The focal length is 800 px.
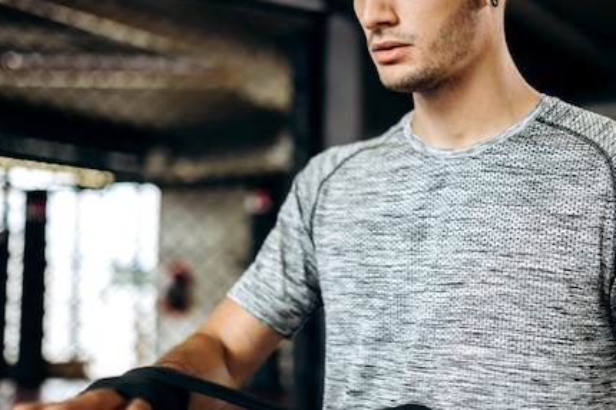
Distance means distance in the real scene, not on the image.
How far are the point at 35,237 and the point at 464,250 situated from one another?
543 cm

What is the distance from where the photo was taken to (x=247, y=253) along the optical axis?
860cm

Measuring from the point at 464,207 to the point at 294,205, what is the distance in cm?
33

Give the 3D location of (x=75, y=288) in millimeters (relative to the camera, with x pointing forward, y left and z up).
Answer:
(7394, 2128, -767)

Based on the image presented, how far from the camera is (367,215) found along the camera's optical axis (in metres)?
1.21

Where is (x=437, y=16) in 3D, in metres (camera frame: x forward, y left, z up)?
(1.10, -0.18, 0.26)

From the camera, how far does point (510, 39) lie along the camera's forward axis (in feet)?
18.4

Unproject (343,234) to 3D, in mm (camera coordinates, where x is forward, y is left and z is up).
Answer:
(1224, -54, -45)

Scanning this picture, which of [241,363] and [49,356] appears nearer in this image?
[241,363]

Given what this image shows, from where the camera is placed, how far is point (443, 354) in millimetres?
1045

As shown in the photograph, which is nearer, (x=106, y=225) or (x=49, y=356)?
(x=106, y=225)

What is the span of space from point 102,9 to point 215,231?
4309 mm

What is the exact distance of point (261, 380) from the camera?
854 cm

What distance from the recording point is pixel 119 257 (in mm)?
8077

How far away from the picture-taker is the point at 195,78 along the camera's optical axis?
25.7 ft

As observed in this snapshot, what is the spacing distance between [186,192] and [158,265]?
1.09 metres

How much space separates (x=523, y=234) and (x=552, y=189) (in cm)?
7

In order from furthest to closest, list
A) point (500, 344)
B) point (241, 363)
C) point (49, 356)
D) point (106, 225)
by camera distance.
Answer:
point (49, 356) > point (106, 225) > point (241, 363) > point (500, 344)

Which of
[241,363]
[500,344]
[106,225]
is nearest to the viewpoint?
[500,344]

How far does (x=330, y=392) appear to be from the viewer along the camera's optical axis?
3.93 ft

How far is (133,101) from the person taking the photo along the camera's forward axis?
910 cm

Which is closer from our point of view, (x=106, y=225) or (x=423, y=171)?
(x=423, y=171)

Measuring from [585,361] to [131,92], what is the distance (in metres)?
8.13
